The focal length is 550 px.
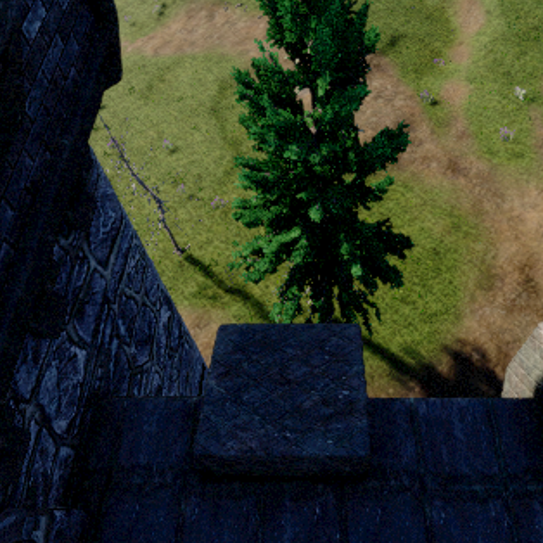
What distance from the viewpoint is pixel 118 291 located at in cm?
636

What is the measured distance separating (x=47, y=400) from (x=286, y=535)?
2.28 m

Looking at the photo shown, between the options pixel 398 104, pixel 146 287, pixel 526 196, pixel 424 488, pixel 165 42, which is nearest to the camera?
pixel 424 488

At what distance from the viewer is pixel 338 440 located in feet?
14.8

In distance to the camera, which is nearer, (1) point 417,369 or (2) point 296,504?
(2) point 296,504

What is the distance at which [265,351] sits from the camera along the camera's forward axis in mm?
5247

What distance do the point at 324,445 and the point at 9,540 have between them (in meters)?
2.27

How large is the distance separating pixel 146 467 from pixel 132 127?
81.2 ft

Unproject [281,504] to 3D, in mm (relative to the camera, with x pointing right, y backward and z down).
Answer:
(93, -5290, 1924)

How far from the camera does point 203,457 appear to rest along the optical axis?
462 cm

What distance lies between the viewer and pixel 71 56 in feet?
12.7

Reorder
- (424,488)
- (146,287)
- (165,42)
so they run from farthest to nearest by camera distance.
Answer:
(165,42)
(146,287)
(424,488)

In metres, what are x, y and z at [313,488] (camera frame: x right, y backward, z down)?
(0.38, -5.32, 1.82)

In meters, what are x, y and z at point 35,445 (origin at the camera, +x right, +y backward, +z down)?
(-1.84, -4.76, 1.29)

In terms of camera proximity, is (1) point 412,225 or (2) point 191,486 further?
(1) point 412,225

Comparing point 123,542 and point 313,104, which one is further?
point 313,104

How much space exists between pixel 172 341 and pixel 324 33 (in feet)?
16.9

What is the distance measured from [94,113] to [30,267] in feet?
5.41

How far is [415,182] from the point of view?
22.3 meters

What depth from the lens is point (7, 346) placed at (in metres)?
3.52

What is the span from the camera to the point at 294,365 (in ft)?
16.7

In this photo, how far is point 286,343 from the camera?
531 cm

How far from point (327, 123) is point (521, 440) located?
6123 mm
